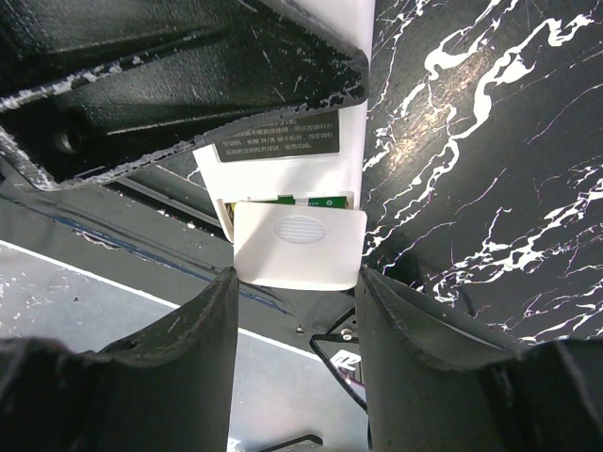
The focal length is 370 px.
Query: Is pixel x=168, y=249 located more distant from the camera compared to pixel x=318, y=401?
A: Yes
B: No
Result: B
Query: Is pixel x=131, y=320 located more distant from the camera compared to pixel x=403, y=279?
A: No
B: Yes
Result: B
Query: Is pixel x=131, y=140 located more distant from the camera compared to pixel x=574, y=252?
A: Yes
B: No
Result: B
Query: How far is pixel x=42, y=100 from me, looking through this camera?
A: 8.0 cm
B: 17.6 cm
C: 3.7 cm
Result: A
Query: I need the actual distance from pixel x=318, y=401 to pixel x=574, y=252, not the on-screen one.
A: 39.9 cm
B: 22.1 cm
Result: A
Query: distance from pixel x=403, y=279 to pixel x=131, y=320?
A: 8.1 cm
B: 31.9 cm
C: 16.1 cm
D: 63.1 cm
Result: B
